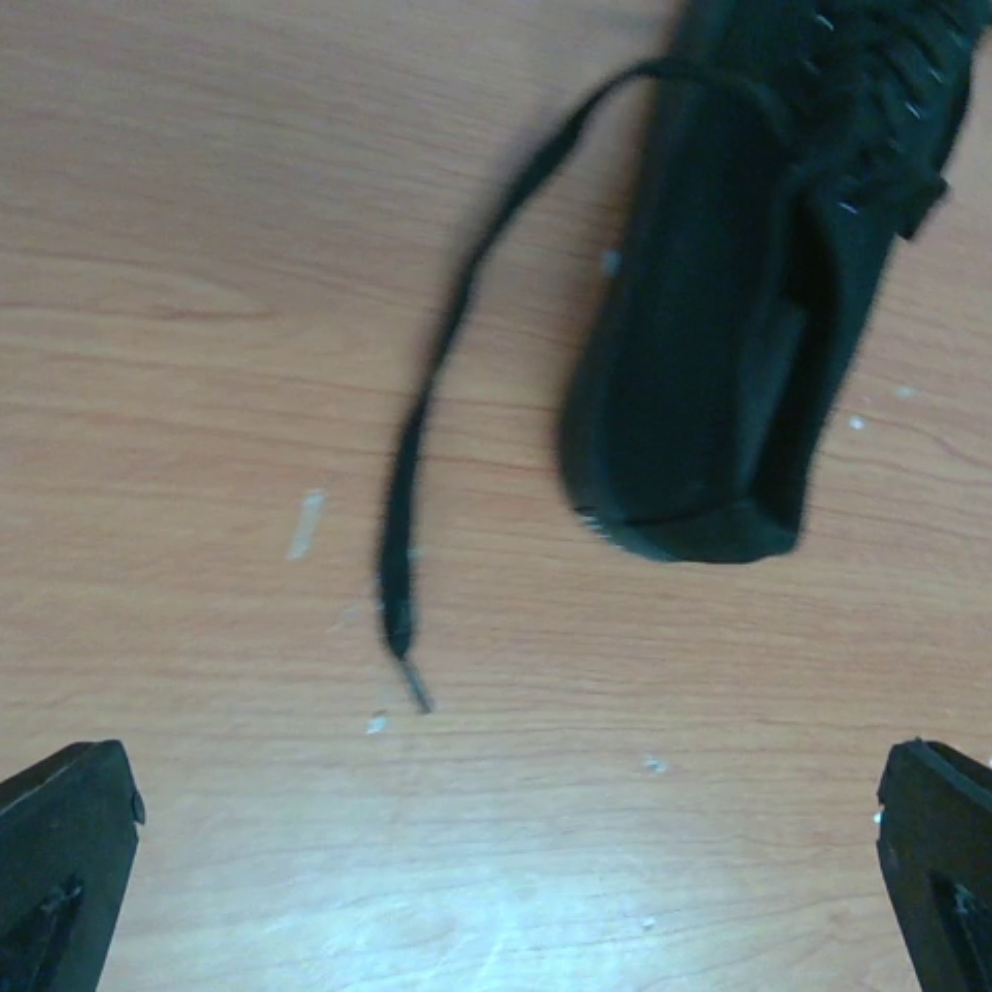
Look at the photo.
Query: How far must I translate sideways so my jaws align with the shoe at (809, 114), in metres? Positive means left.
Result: -0.084
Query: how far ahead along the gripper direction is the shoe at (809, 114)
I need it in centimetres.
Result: 17.6
